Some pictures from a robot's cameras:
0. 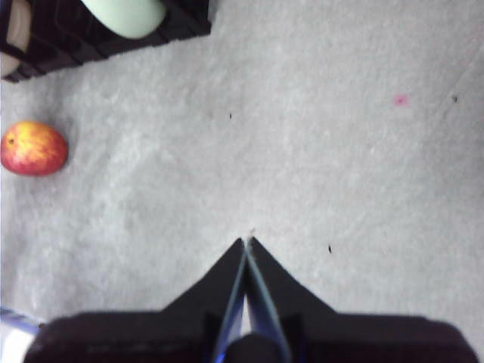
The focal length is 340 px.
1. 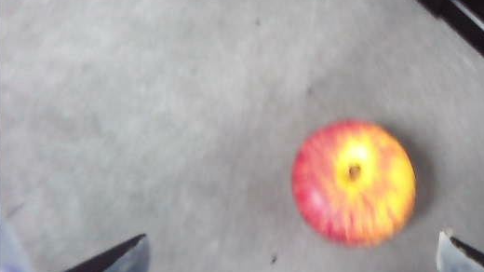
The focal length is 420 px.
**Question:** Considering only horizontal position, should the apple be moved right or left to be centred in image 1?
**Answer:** left

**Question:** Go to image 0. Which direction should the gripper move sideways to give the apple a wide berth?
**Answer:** right

